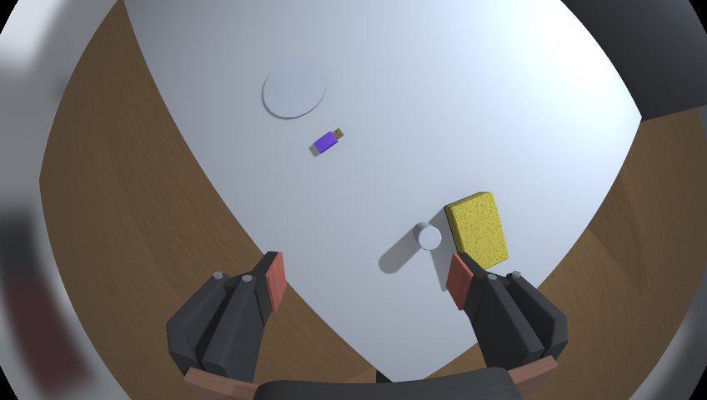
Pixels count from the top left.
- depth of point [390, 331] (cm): 33.7
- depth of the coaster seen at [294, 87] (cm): 33.5
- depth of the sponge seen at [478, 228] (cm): 28.3
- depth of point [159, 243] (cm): 125.8
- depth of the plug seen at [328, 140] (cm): 32.7
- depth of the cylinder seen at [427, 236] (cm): 27.9
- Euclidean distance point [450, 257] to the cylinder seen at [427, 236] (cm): 8.0
